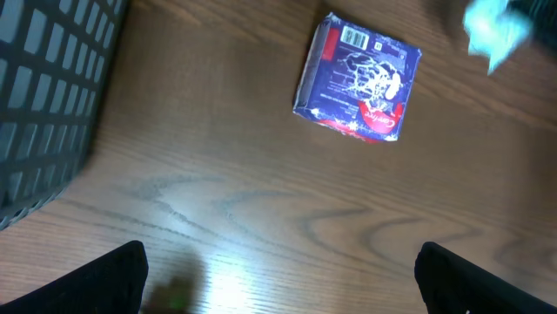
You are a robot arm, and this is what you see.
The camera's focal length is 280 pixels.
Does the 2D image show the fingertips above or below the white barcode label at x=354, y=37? below
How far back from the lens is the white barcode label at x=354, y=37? 32.7 cm
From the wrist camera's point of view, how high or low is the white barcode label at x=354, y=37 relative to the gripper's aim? up by 5.3 cm
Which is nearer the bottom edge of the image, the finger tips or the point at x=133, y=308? the point at x=133, y=308
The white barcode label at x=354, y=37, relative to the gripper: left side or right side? right
